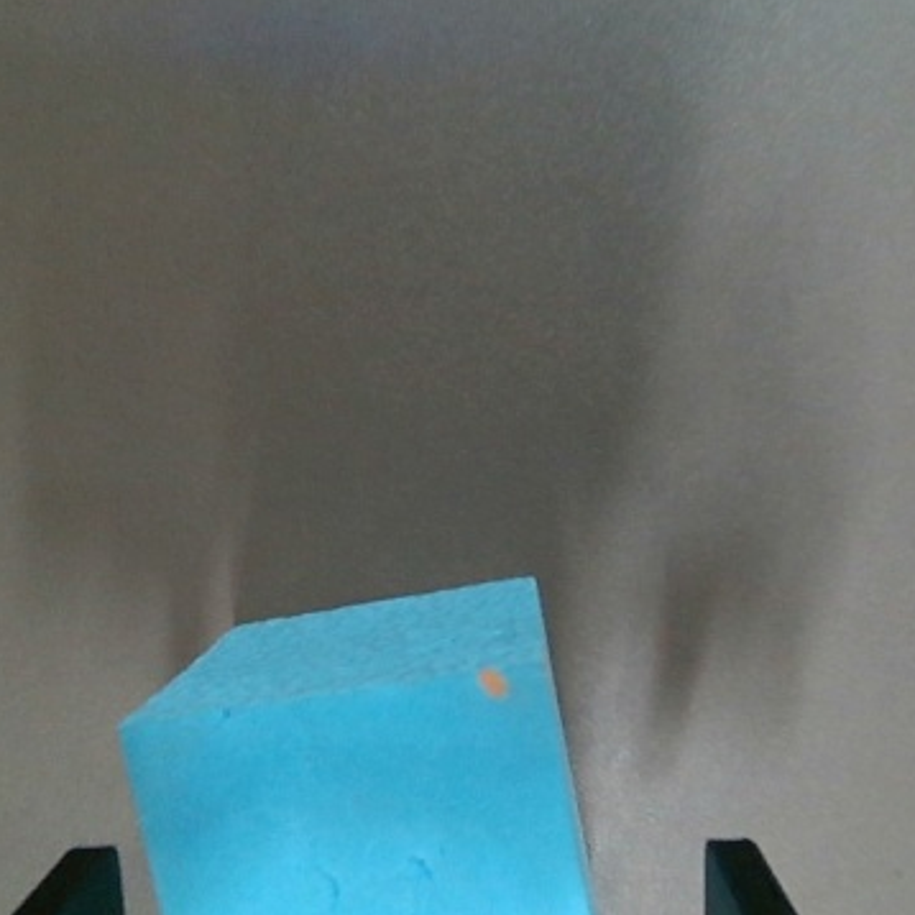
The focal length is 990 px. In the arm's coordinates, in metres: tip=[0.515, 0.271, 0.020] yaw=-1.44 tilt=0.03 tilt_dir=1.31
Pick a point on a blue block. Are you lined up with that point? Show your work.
Blue block: pixel (359, 808)
Spot straight below the gripper: (416, 854)
Error right in the picture: about -0.004 m
Error up in the picture: about 0.022 m
Picture right, in the arm's axes = (cos(yaw), sin(yaw)) = (cos(-1.44), sin(-1.44)) = (0.130, -0.991)
Picture up, in the arm's axes = (-sin(yaw), cos(yaw)) = (0.991, 0.130)
Move = error right * picture right + error up * picture up = -0.004 * (0.130, -0.991) + 0.022 * (0.991, 0.130) = (0.021, 0.007) m
Target = tip + move = (0.515, 0.271) + (0.021, 0.007) = (0.536, 0.278) m
Length of the move = sqrt(0.021^2 + 0.007^2) = 0.022 m
Lined up (within 0.02 m)? 0.022 >= 0.02, so no
